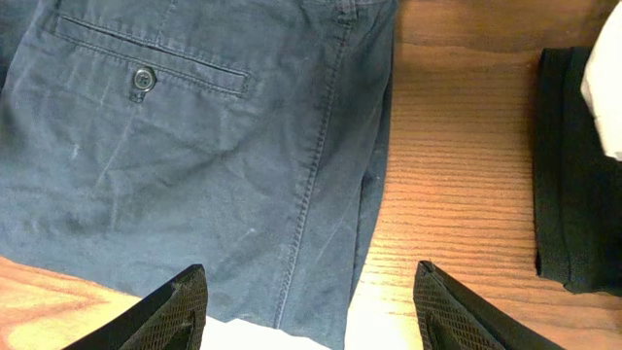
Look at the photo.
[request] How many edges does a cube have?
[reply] 12 edges
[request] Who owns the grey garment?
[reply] Can't tell from the photo.
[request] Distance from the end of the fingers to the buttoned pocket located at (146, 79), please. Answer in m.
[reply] 0.211
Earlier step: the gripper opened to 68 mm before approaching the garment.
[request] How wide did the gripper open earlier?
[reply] 68 mm
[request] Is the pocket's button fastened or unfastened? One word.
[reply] Fastened
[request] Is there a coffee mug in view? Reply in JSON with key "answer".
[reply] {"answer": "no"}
